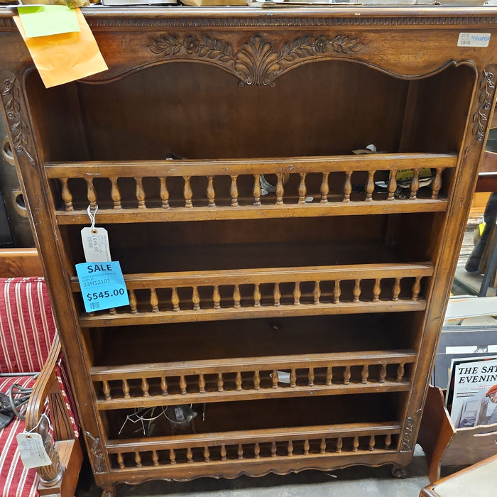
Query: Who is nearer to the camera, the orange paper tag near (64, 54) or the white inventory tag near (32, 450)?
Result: The orange paper tag.
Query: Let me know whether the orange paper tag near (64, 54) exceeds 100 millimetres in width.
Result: Yep.
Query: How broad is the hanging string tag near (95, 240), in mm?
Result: 68 millimetres.
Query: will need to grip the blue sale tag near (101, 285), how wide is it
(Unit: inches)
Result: 5.2 inches.
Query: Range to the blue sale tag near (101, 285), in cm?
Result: 164.3 centimetres.
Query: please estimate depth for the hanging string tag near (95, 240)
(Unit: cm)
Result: 158.6 centimetres.
